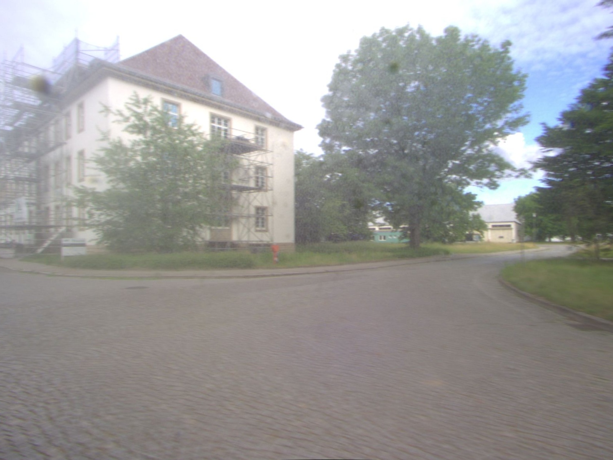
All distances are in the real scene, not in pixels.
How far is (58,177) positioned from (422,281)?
3282cm

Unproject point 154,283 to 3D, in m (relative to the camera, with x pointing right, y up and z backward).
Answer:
(-5.28, -1.81, -13.43)

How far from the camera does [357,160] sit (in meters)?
28.8

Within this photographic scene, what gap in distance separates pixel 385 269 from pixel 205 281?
360 inches

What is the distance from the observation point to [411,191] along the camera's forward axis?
27.9m

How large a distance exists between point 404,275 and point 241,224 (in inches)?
781

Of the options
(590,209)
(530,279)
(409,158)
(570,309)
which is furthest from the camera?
(409,158)

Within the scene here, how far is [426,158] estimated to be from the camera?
2911 cm

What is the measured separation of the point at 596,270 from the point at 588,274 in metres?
1.41

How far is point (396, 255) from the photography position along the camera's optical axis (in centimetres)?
2660

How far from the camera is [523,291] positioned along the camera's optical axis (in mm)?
10655

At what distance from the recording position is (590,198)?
17342 mm

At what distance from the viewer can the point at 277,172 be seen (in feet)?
117

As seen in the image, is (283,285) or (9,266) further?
(9,266)

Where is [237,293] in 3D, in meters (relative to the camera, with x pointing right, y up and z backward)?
(-1.90, -1.68, -10.48)

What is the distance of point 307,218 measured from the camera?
45703mm

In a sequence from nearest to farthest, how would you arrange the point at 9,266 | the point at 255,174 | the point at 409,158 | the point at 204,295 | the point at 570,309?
the point at 570,309 < the point at 204,295 < the point at 9,266 < the point at 409,158 < the point at 255,174

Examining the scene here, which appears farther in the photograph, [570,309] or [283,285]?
[283,285]

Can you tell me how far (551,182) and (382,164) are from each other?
13.5 m

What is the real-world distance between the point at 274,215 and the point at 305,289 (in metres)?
24.6

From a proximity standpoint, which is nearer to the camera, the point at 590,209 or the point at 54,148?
the point at 590,209

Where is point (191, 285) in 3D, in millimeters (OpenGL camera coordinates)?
(-3780, -1759, -12626)

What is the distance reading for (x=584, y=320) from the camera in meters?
7.25
